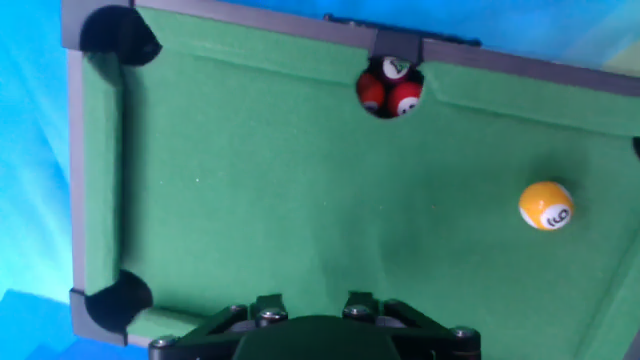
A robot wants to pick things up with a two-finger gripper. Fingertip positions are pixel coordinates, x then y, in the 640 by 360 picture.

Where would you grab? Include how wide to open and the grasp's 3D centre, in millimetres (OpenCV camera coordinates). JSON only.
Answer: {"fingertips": [[501, 222], [580, 172]], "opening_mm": 47, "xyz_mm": [116, 12, 244]}

